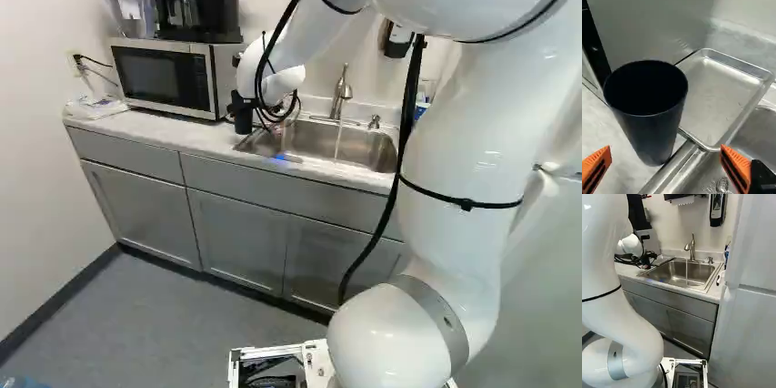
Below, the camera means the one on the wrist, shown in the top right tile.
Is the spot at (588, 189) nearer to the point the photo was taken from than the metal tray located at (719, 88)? Yep.
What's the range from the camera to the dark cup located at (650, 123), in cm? 12.3 centimeters.
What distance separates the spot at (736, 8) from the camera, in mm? 450 millimeters.
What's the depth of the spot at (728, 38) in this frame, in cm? 47.7 centimeters.
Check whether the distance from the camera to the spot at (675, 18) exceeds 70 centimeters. Nope.
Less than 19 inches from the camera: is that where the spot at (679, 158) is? Yep.
